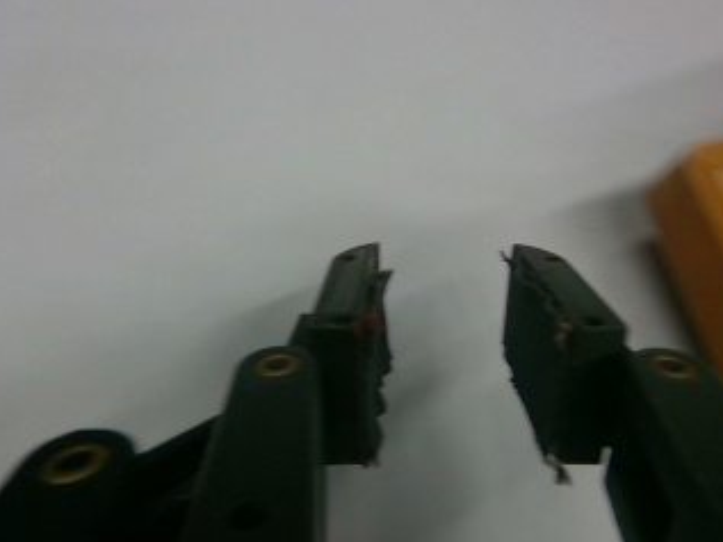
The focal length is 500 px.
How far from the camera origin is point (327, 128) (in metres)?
0.171

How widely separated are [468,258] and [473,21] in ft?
0.378

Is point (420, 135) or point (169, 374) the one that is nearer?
point (169, 374)

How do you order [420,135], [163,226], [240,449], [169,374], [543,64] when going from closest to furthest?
[240,449], [169,374], [163,226], [420,135], [543,64]

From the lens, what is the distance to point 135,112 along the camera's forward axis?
0.565ft

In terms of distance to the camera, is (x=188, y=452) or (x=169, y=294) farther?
(x=169, y=294)

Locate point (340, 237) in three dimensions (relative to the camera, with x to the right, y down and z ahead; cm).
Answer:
(-0.6, -1.0, 15.1)

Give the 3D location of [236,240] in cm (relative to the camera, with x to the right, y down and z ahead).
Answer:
(-3.7, -0.9, 14.9)

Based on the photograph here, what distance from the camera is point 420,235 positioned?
0.497 ft

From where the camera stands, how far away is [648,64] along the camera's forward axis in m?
0.195

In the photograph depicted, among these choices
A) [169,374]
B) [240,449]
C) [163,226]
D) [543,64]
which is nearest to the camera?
[240,449]

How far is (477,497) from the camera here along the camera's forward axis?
0.382 ft

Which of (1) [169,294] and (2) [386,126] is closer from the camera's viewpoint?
(1) [169,294]

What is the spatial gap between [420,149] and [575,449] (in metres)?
0.117

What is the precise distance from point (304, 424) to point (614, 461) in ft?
0.155

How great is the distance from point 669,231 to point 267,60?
0.151m

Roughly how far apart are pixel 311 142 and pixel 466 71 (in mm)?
69

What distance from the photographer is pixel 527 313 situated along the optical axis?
8.7 cm

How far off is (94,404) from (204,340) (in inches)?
1.14

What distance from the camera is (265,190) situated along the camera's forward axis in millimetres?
158

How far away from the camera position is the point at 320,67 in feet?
0.611

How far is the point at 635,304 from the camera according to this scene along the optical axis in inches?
5.61

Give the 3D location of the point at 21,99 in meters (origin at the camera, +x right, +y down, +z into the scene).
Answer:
(-0.113, -0.058, 0.174)
